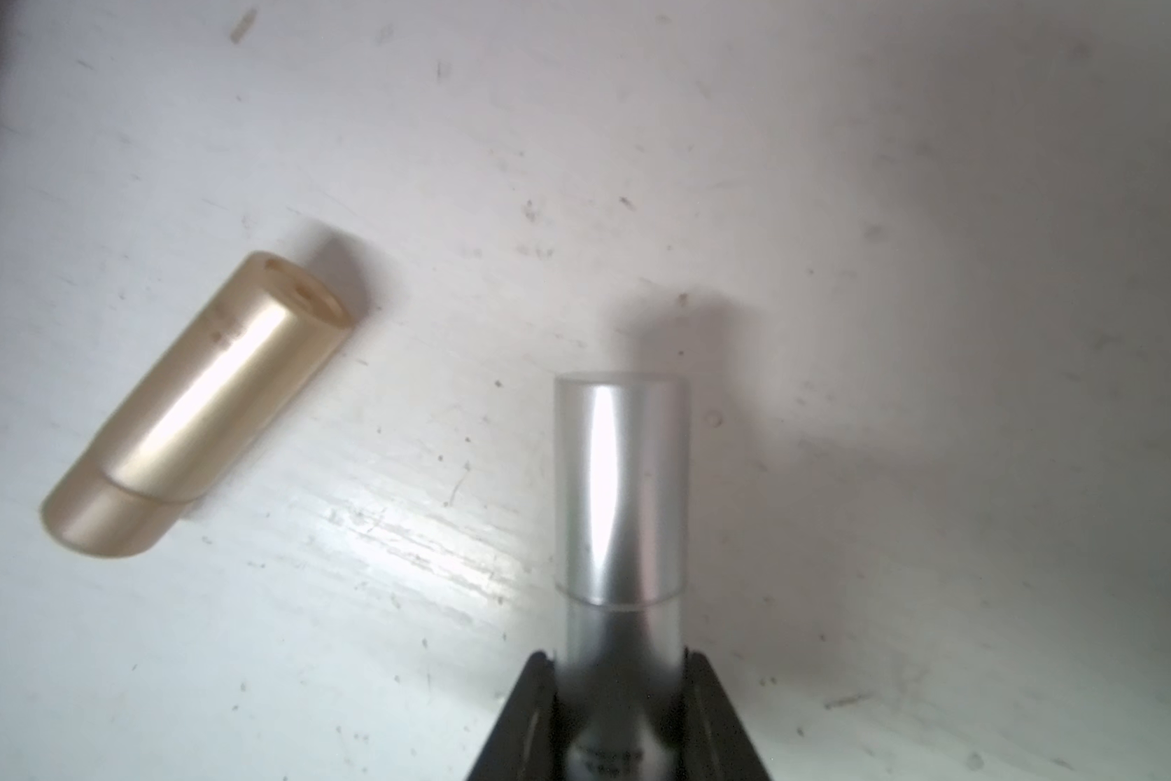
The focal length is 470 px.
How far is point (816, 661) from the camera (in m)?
0.106
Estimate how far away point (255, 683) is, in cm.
10.7
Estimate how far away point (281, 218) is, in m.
0.098
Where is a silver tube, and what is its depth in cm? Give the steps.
Location: (617, 749)
Endpoints: (566, 603), (680, 603)
Size in pixels = 680 - 566 = 114 px
True size ≈ 1.9 cm
Depth = focal length * true size / size in pixels = 470 * 1.9 / 114 = 7.8 cm
